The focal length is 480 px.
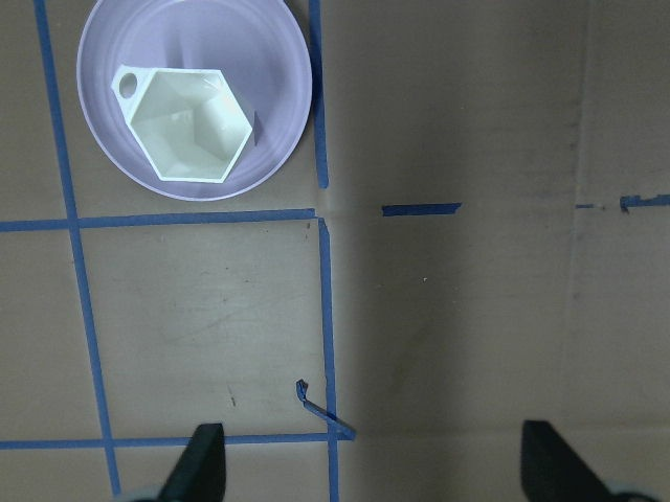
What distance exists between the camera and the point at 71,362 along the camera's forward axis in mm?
496

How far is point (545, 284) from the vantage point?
1.558ft

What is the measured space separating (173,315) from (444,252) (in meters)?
0.275

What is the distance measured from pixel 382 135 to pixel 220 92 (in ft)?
0.490

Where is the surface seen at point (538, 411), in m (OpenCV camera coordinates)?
(0.209, 0.169, 0.507)

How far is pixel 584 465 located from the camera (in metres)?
0.117

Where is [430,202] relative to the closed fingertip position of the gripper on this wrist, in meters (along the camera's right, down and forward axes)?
(0.074, -0.104, 0.296)

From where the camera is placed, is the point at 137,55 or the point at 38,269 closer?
the point at 137,55

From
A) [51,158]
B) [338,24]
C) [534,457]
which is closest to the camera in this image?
[534,457]

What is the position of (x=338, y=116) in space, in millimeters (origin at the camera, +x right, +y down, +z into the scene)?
(-1, -121, 439)

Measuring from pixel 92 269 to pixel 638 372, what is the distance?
0.559 metres

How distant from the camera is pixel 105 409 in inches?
20.02

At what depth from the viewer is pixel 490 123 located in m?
0.440

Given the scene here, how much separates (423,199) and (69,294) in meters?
0.359

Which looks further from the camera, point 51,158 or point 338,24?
point 51,158

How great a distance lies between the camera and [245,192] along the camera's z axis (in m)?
0.455

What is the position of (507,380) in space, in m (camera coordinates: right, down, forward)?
(0.173, 0.134, 0.499)

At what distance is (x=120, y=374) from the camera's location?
0.499 m

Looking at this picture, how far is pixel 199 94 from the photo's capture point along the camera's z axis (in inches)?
16.96

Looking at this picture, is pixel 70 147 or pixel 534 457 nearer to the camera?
pixel 534 457

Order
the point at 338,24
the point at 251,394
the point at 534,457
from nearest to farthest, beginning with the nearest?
the point at 534,457 < the point at 338,24 < the point at 251,394

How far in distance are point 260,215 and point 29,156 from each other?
0.220m

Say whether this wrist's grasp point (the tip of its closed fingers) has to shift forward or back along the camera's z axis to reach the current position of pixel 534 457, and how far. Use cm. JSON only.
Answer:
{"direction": "back", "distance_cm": 2.5}

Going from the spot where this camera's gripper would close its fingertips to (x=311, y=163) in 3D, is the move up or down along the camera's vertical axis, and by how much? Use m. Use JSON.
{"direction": "up", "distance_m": 0.139}

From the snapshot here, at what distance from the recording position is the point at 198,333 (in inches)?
19.24

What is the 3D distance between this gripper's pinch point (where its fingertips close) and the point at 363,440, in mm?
384

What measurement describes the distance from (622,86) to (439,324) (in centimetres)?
27.5
